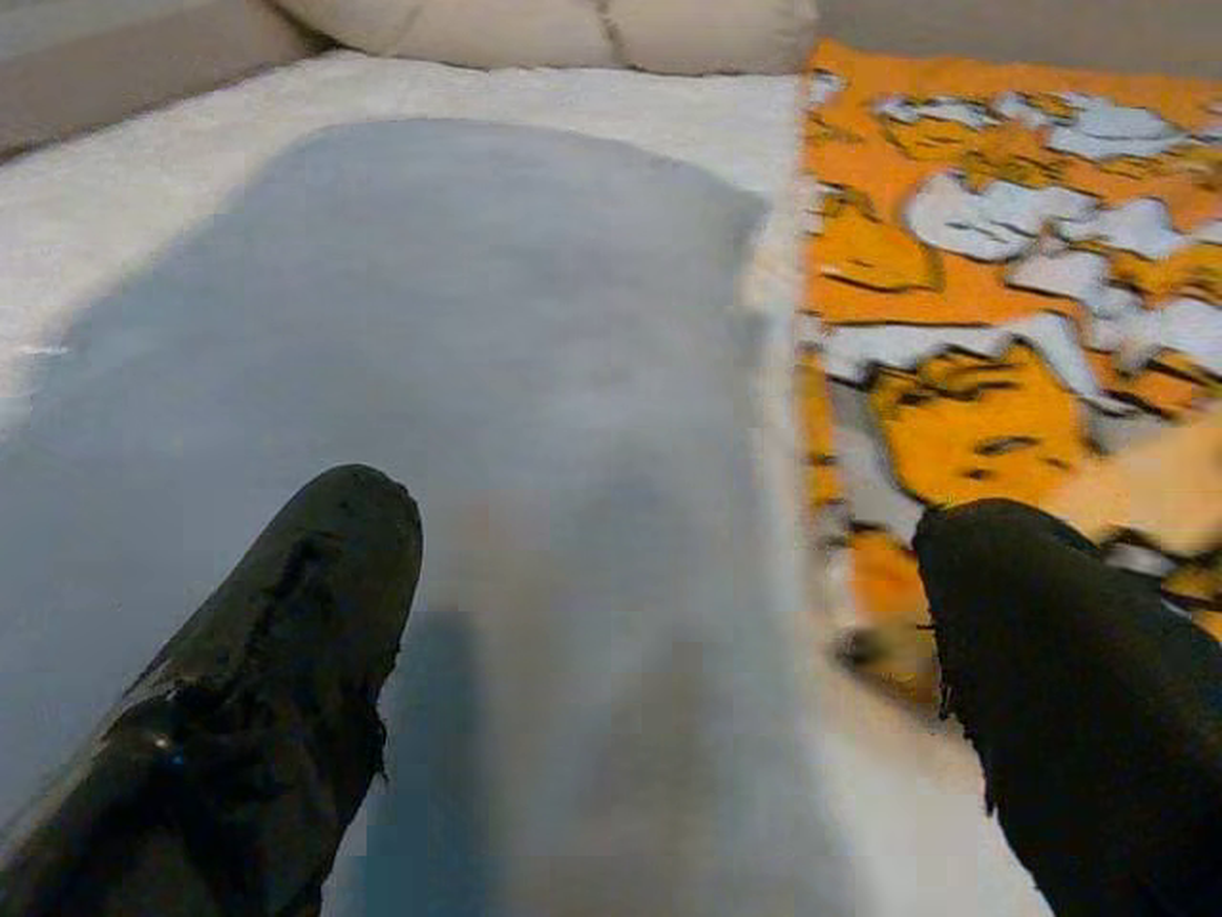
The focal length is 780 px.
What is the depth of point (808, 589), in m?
0.305
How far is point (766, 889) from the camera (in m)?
0.132
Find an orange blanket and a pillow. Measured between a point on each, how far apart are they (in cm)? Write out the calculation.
Orange blanket: pixel (1012, 316), depth ≈ 45.0 cm
Pillow: pixel (669, 37), depth ≈ 96.4 cm
Gap across the image ≈ 46.4 cm
Depth gap = 96.4 - 45.0 = 51.4 cm
Distance = √(gap across the image² + depth gap²) = √(46.4² + 51.4²) = 69.2 cm
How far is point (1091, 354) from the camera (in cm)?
41.0
